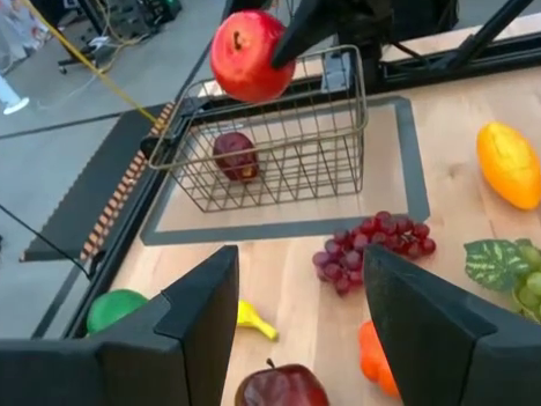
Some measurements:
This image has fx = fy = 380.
**Rotating the picture 90 degrees counterclockwise, which would sit farther right, the red round toy apple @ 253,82 or the crinkled orange fruit @ 508,157?**
the crinkled orange fruit

**If this picture were rotated 180 degrees, would the red round toy apple end up to the right or left of the crinkled orange fruit @ 508,157?**
right

**Suppose the crinkled orange fruit @ 508,157 and the red round toy apple swapped spots. In the image, which side of the red round toy apple would the crinkled orange fruit @ 508,157 then be on: left or right?**
left

**Taking image rows numbered from the bottom, is the row of the red round toy apple minus the row of the crinkled orange fruit @ 508,157 positive or negative?**
positive

